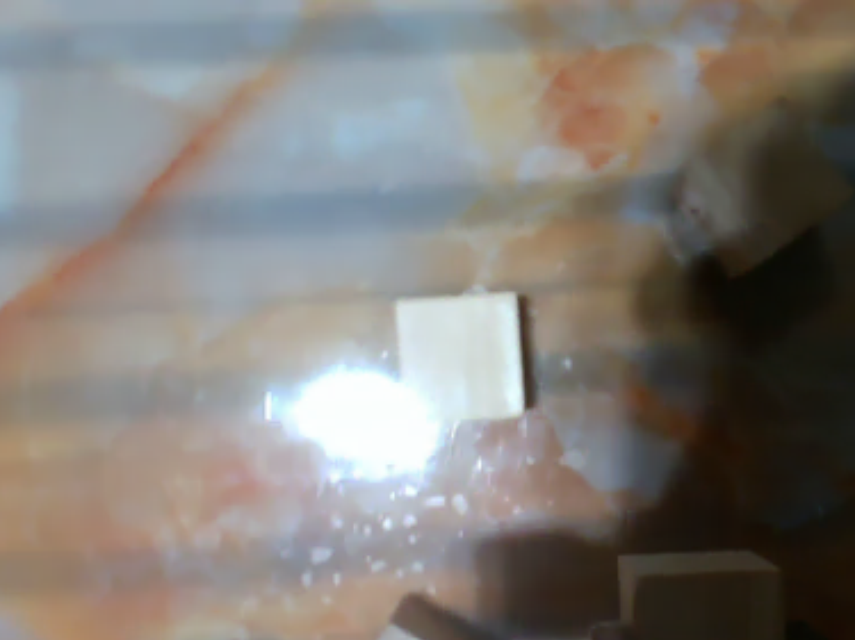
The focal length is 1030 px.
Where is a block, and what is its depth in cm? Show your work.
Location: (459, 331)
Edges: (456, 298), (465, 421)
Span in pixels = sqrt((465 - 456)**2 + (421 - 298)**2) = 123 px
True span ~ 2.9 cm
Depth = focal length * true span / span in pixels = 1030 * 2.9 / 123 = 24.3 cm
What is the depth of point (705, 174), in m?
0.245
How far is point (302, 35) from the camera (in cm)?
27.2
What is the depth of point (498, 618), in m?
0.277
